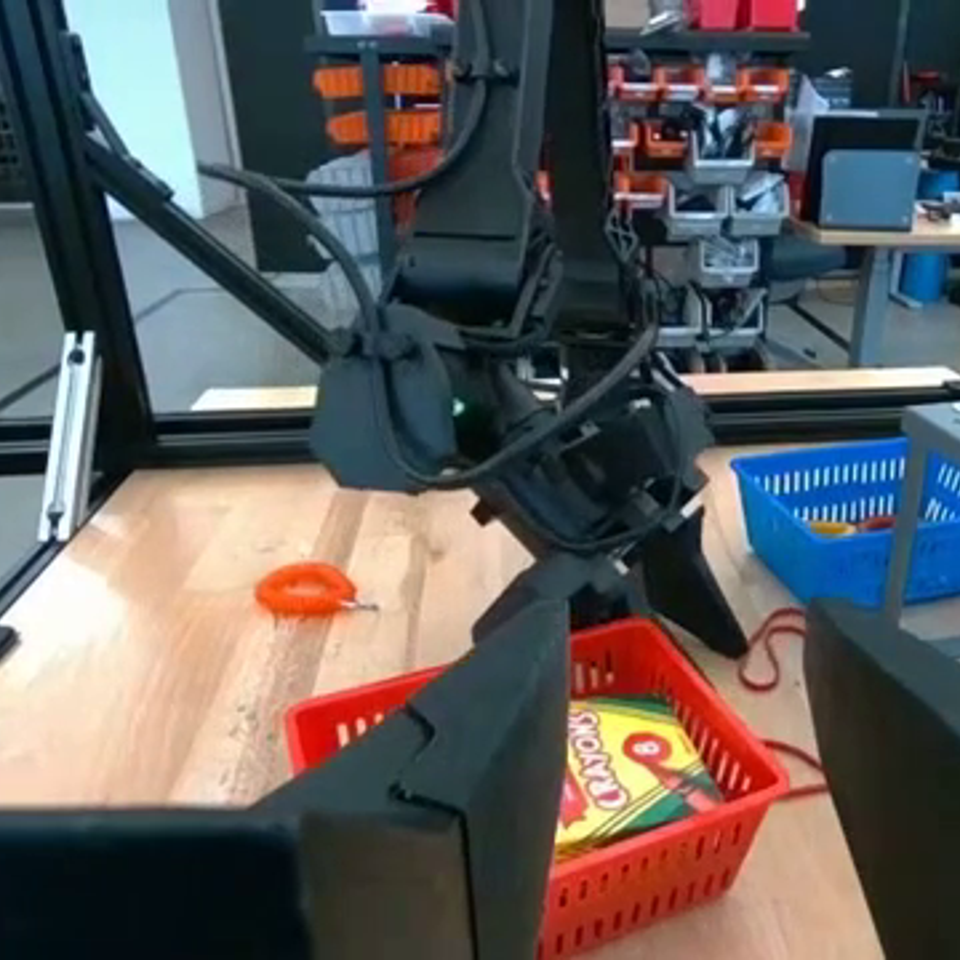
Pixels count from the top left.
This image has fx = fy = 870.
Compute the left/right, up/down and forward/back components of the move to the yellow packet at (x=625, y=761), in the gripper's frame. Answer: left by 0.2 cm, then down by 14.8 cm, then forward by 16.1 cm
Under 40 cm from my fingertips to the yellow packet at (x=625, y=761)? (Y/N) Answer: Y
